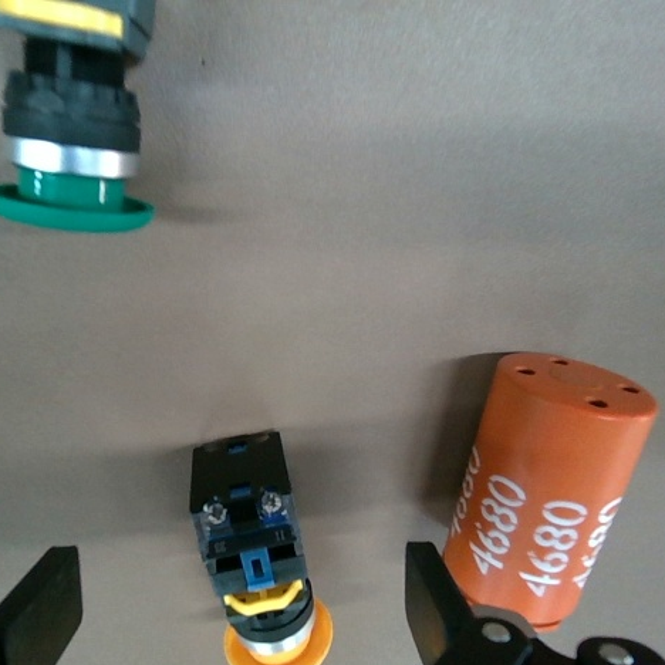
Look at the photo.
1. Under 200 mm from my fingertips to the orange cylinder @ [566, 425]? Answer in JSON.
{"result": true}
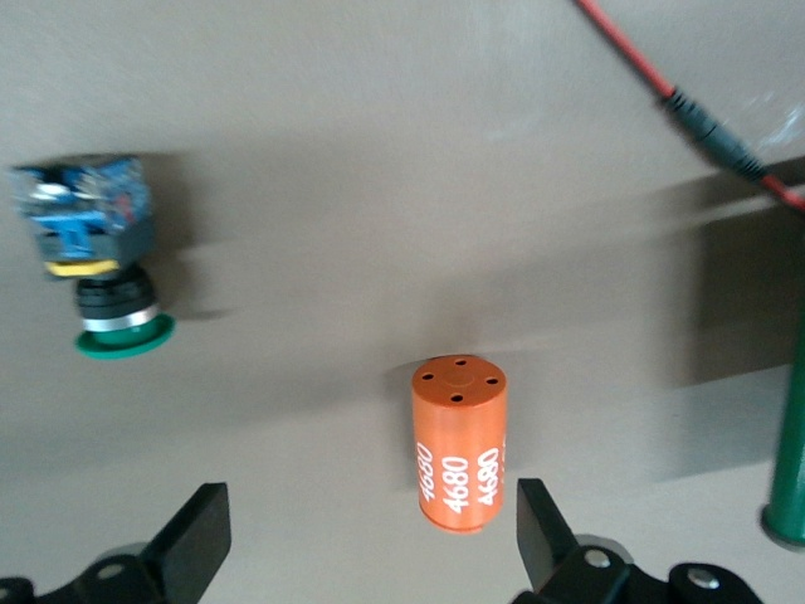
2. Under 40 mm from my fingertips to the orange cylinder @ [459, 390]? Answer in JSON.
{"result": false}
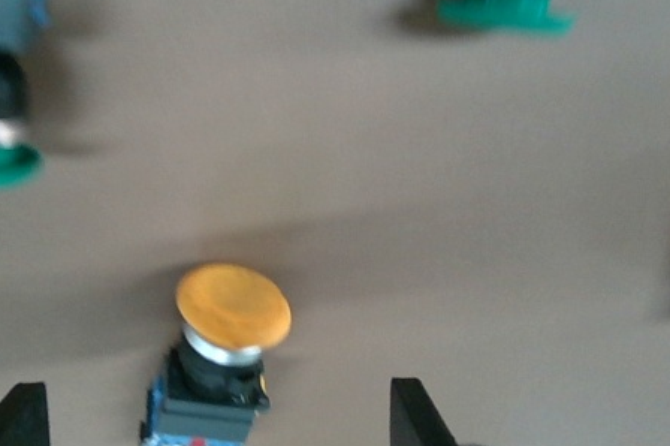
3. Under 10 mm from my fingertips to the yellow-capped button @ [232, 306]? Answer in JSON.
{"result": false}
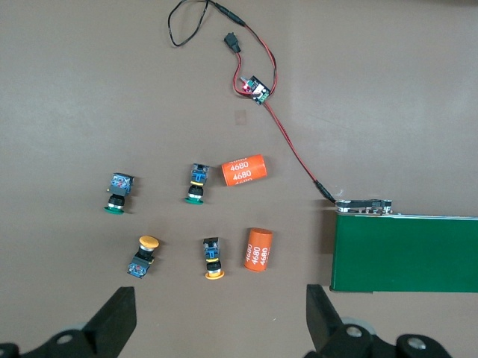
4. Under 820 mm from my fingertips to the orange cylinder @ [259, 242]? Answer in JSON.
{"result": true}
